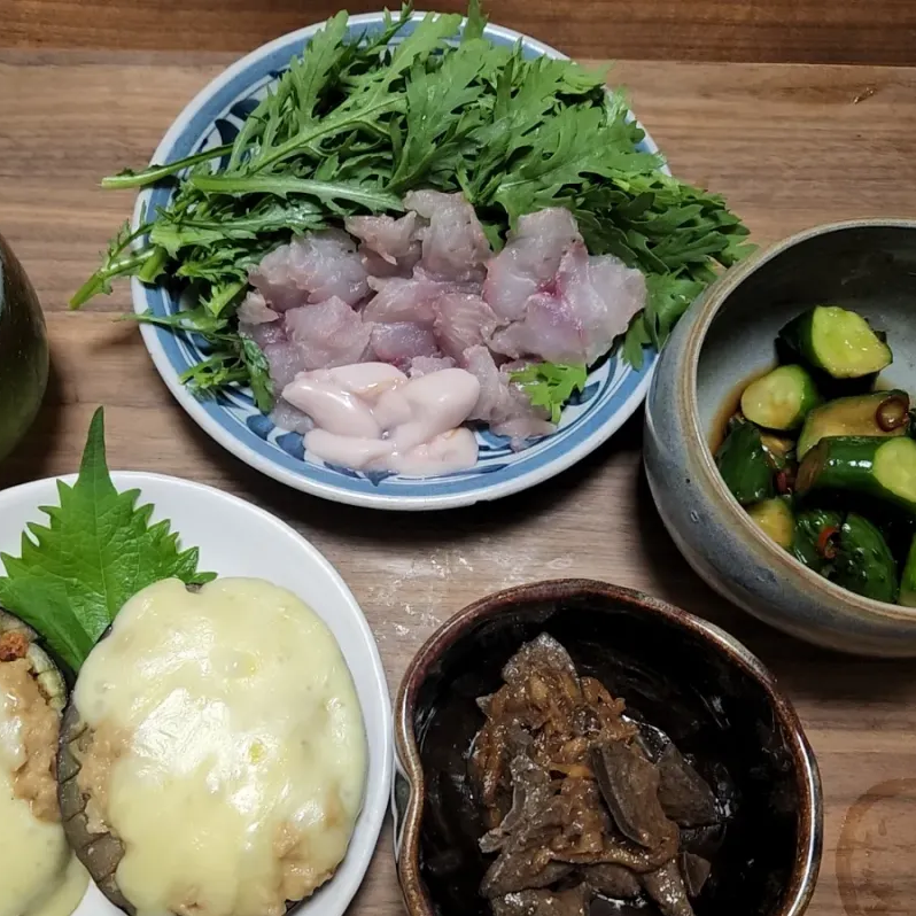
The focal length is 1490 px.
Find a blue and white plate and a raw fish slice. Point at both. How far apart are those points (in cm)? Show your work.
Blue and white plate: pixel (289, 449), depth ≈ 50.2 cm
Raw fish slice: pixel (576, 311), depth ≈ 49.7 cm
Difference across the image ≈ 10.6 cm
Depth difference = 50.2 - 49.7 = 0.5 cm
Total distance = √(difference across the image² + depth difference²) = √(10.6² + 0.5²) = 10.6 cm
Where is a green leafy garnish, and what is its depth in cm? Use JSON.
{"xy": [90, 558], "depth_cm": 48.9}
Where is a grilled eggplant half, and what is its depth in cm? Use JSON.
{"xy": [212, 758], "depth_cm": 44.0}
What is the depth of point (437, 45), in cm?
51.3
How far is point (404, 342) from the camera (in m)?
0.521
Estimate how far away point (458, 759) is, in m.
0.462
